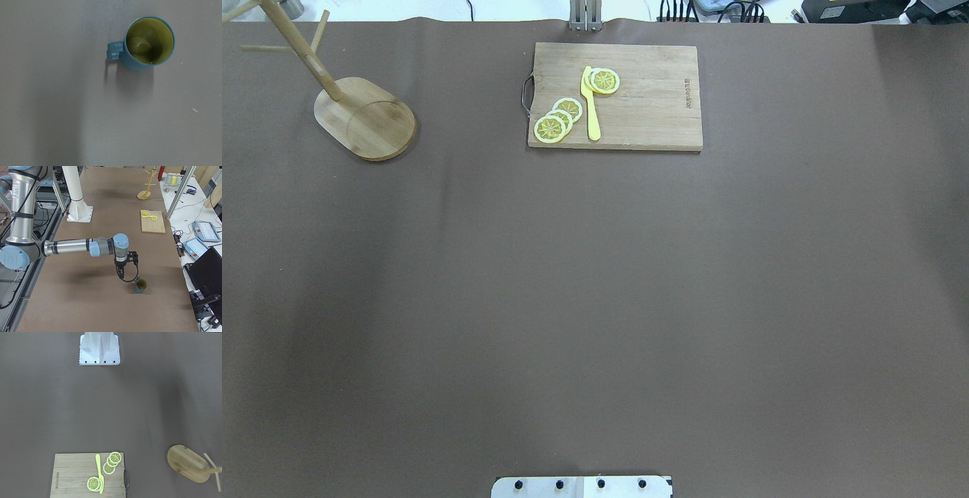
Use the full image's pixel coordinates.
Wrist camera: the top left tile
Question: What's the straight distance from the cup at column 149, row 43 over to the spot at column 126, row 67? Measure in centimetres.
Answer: 7.3cm.

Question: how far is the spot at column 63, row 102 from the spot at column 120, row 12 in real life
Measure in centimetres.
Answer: 23.2cm.

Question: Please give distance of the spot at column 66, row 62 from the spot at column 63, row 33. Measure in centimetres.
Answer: 6.3cm.

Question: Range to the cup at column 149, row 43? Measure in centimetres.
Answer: 35.2cm.

